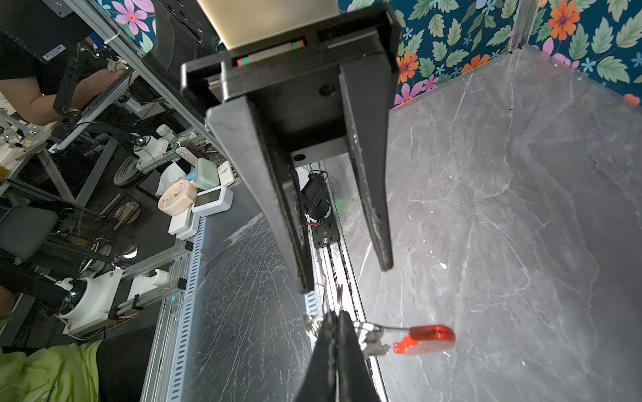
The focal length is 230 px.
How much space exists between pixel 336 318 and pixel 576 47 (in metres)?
0.91

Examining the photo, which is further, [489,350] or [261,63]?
[489,350]

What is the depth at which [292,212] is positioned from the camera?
11.5 centimetres

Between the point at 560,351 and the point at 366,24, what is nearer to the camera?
the point at 366,24

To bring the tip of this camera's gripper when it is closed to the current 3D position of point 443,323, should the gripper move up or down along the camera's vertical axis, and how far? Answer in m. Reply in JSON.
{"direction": "down", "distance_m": 0.179}

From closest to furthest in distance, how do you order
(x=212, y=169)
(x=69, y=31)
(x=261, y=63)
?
1. (x=261, y=63)
2. (x=69, y=31)
3. (x=212, y=169)

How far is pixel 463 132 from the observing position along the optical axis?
0.62 metres

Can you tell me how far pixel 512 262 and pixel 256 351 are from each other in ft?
1.86

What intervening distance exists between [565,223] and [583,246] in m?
0.05

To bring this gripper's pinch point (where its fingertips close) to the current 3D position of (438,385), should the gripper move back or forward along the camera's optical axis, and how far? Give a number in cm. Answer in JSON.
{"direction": "forward", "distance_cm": 29.2}

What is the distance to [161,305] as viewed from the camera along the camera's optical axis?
26.64 inches

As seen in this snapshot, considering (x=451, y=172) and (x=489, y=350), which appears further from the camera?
(x=451, y=172)

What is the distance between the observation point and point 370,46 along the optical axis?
0.10 metres

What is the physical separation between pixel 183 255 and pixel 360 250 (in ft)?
1.97

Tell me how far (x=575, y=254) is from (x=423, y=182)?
30.3 centimetres

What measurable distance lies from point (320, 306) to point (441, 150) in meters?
0.48

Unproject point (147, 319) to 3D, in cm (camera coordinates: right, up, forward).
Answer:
(-57.4, -35.5, 68.0)

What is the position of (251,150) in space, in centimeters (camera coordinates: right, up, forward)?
(-3.4, 1.6, 9.0)

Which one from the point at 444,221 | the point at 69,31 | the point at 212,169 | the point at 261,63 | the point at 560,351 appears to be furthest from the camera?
the point at 212,169

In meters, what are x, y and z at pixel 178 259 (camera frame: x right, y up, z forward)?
(-0.524, -0.203, 0.744)

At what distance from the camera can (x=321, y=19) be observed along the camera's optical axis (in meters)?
0.10

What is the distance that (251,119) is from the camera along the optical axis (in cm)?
9.1

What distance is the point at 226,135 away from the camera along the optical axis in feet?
0.30

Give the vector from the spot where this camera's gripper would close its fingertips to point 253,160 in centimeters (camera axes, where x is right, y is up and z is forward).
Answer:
(-3.2, 6.3, -0.4)

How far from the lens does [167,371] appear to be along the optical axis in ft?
1.85

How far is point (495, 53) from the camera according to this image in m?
0.77

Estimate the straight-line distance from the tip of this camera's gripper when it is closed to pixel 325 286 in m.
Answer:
0.46
